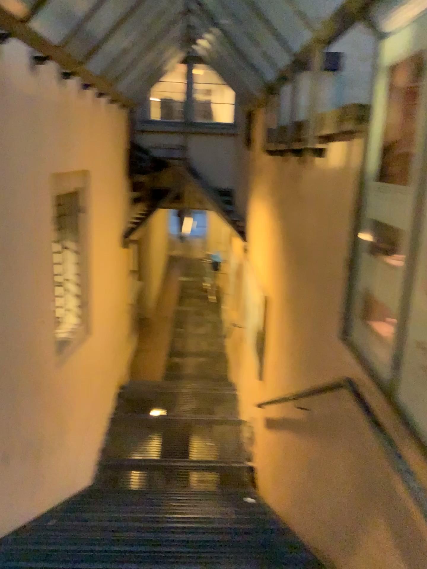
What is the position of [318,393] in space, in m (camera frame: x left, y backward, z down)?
(-0.54, -2.44, 0.59)

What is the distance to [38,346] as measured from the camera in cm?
358

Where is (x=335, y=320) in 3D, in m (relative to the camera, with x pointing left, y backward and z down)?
(-0.58, -2.25, 0.20)

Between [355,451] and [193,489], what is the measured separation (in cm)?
280

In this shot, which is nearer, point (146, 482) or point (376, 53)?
point (376, 53)

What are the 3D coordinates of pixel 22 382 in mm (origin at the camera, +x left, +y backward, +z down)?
(1312, -3262, 717)

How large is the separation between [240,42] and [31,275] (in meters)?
2.32

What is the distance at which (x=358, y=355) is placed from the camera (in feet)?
6.31

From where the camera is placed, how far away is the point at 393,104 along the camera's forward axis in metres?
1.65

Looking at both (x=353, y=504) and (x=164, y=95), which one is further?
(x=164, y=95)

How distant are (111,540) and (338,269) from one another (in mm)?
1912

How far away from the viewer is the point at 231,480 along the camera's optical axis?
472 cm

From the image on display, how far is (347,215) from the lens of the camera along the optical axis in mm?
2094

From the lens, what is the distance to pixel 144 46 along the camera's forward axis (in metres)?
4.04

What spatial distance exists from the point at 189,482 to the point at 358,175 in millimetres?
3602

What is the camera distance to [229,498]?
397 centimetres

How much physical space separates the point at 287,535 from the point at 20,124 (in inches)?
117

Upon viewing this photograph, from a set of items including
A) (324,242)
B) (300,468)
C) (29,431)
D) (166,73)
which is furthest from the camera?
(166,73)

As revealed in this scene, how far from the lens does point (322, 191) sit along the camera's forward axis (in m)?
2.38

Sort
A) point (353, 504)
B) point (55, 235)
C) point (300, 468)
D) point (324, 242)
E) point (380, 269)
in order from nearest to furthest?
point (380, 269) < point (353, 504) < point (324, 242) < point (300, 468) < point (55, 235)

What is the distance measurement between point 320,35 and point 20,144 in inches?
76.5

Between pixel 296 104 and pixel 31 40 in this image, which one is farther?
pixel 296 104

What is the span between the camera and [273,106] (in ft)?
15.2
